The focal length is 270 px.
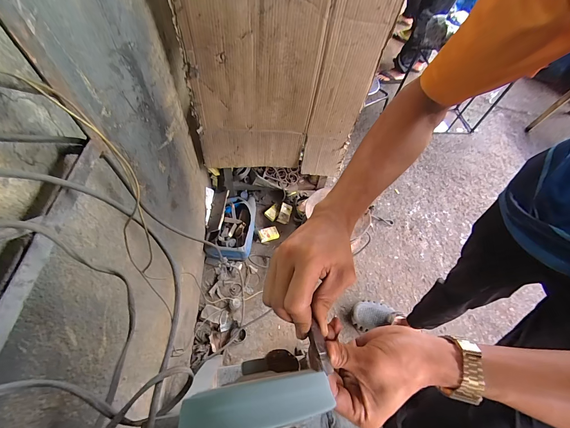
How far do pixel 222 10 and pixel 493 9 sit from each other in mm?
599

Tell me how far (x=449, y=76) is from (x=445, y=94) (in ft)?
0.075

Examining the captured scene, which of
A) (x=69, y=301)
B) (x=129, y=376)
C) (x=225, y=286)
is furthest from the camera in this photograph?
(x=225, y=286)

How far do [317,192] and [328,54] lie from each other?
2.054 ft

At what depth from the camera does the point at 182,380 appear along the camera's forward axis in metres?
0.882

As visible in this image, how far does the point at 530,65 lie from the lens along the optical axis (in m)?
0.288

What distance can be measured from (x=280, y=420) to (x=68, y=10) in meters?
0.576

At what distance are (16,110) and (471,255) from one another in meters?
0.821

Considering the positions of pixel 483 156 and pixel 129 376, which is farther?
pixel 483 156

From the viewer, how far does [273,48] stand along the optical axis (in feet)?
2.462

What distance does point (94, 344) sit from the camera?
0.472 meters

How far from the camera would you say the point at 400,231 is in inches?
54.55

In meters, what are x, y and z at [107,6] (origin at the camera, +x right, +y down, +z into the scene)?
(-0.324, -0.378, 0.495)

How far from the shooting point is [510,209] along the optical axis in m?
0.465

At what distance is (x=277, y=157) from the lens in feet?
3.603

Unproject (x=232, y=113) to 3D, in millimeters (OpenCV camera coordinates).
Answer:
(-177, -335, 904)

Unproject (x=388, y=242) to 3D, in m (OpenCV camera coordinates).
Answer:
(0.513, 0.141, 1.342)

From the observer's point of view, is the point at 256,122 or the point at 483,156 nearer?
the point at 256,122

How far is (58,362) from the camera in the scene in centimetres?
39.5

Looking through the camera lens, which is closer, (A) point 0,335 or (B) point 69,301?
(A) point 0,335

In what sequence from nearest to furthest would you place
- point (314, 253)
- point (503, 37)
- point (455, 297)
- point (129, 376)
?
point (314, 253) → point (503, 37) → point (129, 376) → point (455, 297)

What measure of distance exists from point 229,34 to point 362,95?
1.434 ft

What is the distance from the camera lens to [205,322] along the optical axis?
41.14 inches
